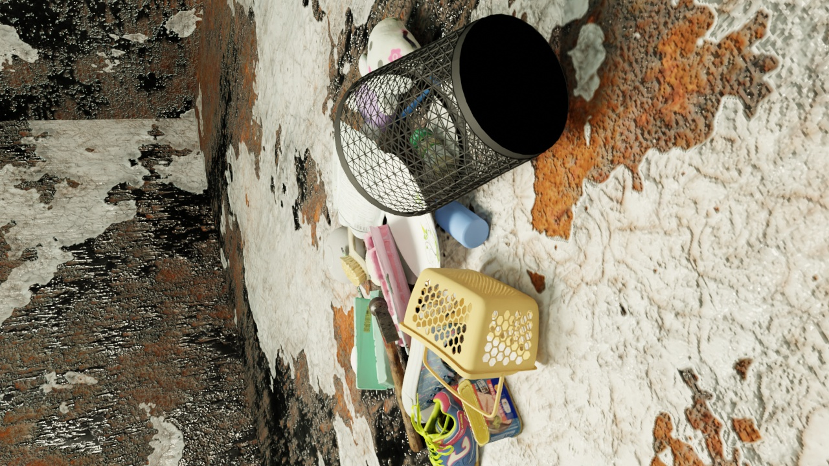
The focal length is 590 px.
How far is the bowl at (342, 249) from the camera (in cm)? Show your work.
Endpoints: (337, 227), (345, 283)
True size ≈ 12.9 cm
Apparent size = √((345 − 337)² + (283 − 227)²) = 57 px
Distance from the camera = focal length × true size / apparent size = 590 × 12.9 / 57 = 133.5 cm
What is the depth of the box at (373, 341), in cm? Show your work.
Endpoints: (370, 291), (384, 390)
True size ≈ 19.7 cm
Apparent size = √((384 − 370)² + (390 − 291)²) = 100 px
Distance from the camera = focal length × true size / apparent size = 590 × 19.7 / 100 = 116.2 cm
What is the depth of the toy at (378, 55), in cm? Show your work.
Endpoints: (399, 19), (370, 138)
True size ≈ 21.1 cm
Apparent size = √((399 − 370)² + (138 − 19)²) = 122 px
Distance from the camera = focal length × true size / apparent size = 590 × 21.1 / 122 = 102.0 cm
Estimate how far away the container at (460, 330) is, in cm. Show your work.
Endpoints: (398, 324), (539, 324)
True size ≈ 19.8 cm
Apparent size = 539 − 398 = 141 px
Distance from the camera = focal length × true size / apparent size = 590 × 19.8 / 141 = 82.9 cm
